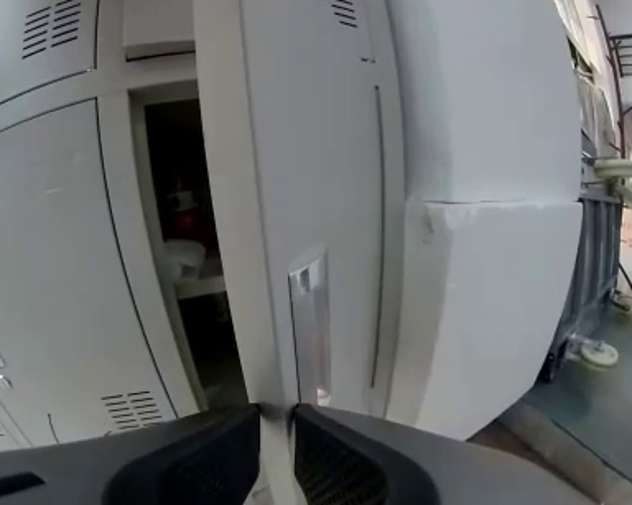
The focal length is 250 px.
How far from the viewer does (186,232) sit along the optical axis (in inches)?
18.24

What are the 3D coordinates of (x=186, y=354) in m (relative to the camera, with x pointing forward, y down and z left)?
(0.249, 0.117, 0.149)

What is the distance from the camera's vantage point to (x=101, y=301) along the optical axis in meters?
0.19

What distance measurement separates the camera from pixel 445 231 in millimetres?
255

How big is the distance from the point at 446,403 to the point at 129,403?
45.4 centimetres

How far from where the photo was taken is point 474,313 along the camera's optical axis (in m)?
0.30

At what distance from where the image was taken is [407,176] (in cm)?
29.6

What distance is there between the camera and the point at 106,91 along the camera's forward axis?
0.526 feet

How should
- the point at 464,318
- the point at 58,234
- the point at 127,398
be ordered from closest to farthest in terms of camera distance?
the point at 58,234 → the point at 127,398 → the point at 464,318

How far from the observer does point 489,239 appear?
27.8cm

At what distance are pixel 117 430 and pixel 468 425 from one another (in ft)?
2.02

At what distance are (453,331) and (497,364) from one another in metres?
0.20

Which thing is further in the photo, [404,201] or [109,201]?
[404,201]

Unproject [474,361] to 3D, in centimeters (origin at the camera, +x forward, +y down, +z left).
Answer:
(32.8, 15.8, -24.6)

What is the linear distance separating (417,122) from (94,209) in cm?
35.6

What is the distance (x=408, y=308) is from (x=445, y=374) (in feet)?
0.36

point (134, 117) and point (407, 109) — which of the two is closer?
point (134, 117)

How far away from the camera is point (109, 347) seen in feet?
0.66

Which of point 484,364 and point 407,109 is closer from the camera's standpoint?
point 407,109

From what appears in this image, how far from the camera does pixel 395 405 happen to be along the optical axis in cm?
36.2

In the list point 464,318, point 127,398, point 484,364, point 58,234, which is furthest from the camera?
point 484,364

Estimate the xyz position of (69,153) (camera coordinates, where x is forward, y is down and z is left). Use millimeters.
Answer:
(157, -98, 218)

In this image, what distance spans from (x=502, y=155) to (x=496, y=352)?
11.95 inches
